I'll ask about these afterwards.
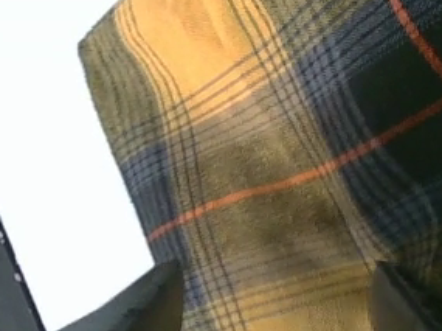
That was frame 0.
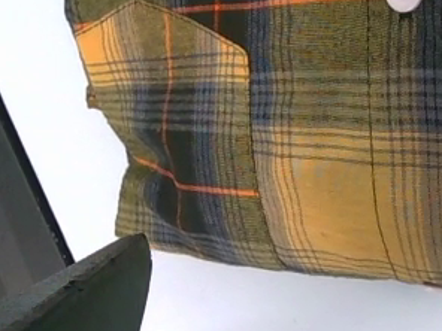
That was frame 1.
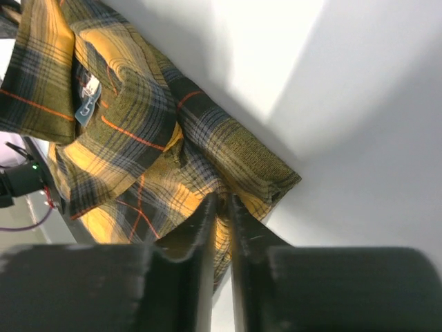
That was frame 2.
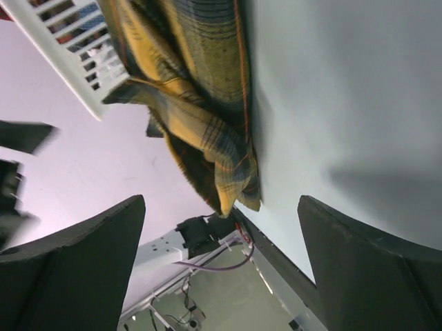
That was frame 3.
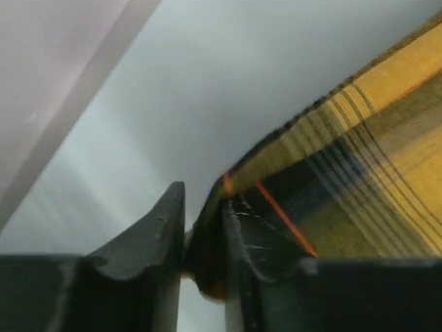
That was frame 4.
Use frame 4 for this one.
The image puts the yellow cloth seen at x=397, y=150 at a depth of 6.3 inches.
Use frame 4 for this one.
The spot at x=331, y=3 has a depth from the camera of 7.4 inches.
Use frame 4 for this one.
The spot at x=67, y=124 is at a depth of 10.9 inches.
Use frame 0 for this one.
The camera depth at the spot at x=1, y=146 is 14.1 inches.
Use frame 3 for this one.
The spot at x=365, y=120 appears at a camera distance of 3.8 inches.
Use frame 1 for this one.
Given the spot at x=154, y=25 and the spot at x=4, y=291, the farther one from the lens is the spot at x=4, y=291.
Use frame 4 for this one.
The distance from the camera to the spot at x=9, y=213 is 12.4 inches.
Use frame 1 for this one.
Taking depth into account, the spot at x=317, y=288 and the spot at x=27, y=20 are 7.7 inches apart.
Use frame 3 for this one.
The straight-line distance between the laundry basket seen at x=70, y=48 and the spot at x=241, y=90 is 18.6 inches.
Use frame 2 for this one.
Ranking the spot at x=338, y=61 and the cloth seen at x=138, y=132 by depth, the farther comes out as the cloth seen at x=138, y=132.
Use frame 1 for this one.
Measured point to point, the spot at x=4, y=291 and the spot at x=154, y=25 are 9.6 inches apart.
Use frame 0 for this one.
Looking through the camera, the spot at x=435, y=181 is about 4.7 inches away.
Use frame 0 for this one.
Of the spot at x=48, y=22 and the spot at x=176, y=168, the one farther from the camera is the spot at x=48, y=22.
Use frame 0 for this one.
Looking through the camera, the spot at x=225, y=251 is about 6.8 inches away.
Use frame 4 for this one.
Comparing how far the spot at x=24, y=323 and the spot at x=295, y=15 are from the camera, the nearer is the spot at x=24, y=323.
